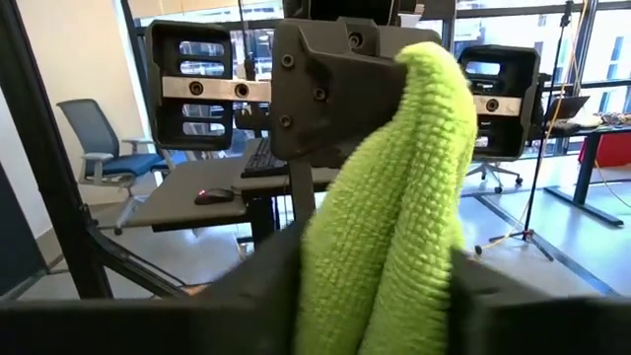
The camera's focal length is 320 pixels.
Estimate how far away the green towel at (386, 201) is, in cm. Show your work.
True size ≈ 3.2 cm
Endpoints: (328, 194), (457, 210)
Size in pixels = √((457 − 328)² + (210 − 194)²) = 130 px
Distance = focal length × true size ÷ size in pixels = 320 × 3.2 ÷ 130 = 7.9 cm
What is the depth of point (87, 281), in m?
0.506
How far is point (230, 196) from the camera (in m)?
1.069
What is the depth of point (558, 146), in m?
3.580
